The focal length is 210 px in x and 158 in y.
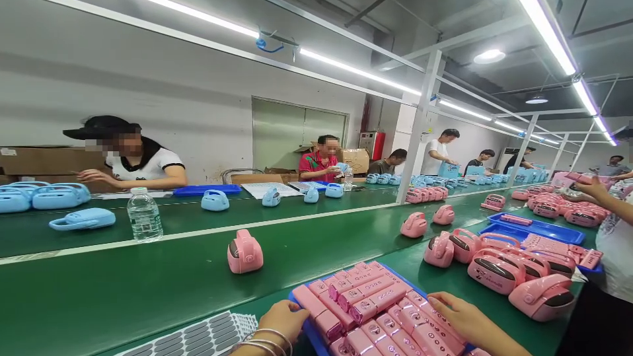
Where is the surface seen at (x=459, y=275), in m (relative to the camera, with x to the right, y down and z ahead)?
(0.416, 0.375, 0.526)

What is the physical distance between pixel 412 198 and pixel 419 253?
731mm

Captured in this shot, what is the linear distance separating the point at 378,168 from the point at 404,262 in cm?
207.8

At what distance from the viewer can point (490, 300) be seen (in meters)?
0.41

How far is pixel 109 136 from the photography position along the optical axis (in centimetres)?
115.7

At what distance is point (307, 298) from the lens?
0.38m

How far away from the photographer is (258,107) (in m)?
3.31

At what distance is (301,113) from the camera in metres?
3.67

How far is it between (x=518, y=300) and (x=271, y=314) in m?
0.53

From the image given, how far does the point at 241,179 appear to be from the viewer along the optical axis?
230.8cm

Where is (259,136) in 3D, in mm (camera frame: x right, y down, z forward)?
(-901, -878, 3558)

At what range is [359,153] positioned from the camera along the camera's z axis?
3.48 metres

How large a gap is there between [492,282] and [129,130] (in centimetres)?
160.6

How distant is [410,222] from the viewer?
74.2 cm

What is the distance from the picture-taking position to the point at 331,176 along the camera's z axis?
2120mm

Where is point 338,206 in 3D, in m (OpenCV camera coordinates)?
(0.154, 0.264, 1.400)
